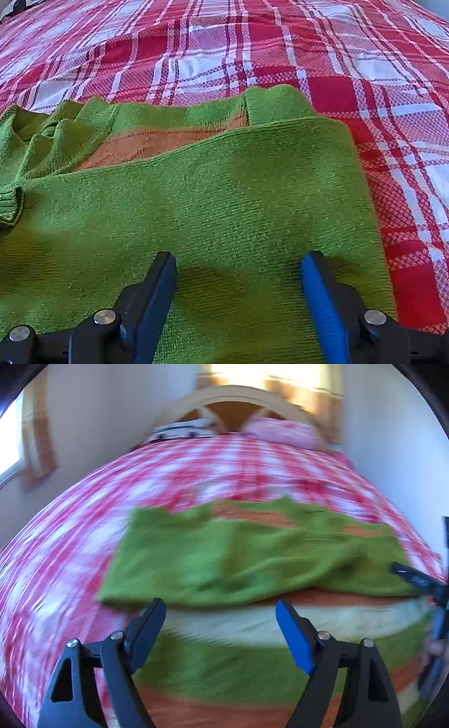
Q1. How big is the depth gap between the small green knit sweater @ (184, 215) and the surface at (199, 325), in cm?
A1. 3.1

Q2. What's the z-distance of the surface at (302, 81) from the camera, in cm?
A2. 21.3

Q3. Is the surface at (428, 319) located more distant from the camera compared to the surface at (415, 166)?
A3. no

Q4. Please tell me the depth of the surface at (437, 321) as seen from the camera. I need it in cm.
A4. 8.9

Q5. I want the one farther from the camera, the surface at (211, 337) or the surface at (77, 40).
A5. surface at (77, 40)

